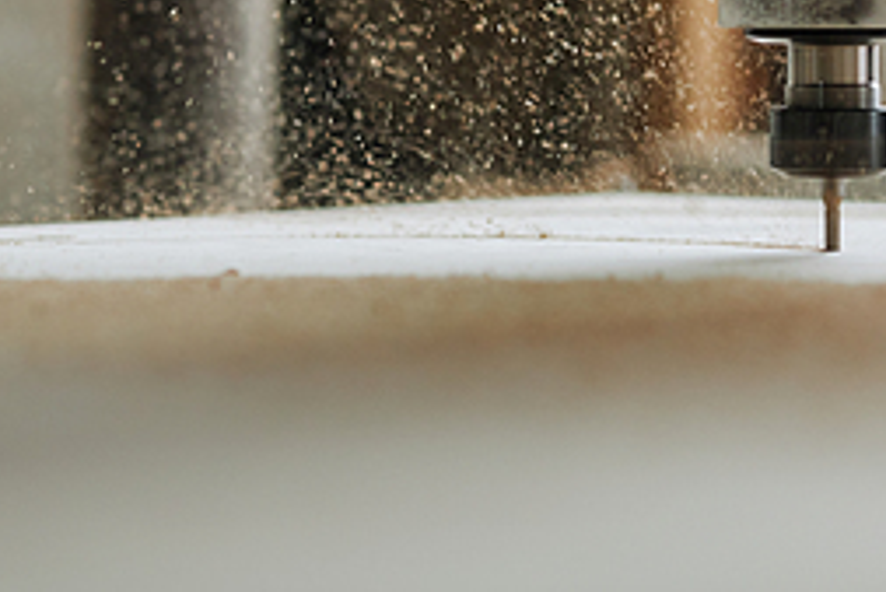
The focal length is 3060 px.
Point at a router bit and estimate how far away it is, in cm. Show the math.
Location: (831, 117)
Endpoints: (831, 36), (835, 250)
Size in pixels = √((835 − 831)² + (250 − 36)²) = 214 px
True size ≈ 6.9 cm
Depth = focal length × true size / size in pixels = 3060 × 6.9 / 214 = 98.7 cm
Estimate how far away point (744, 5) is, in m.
0.983
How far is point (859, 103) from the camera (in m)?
0.997
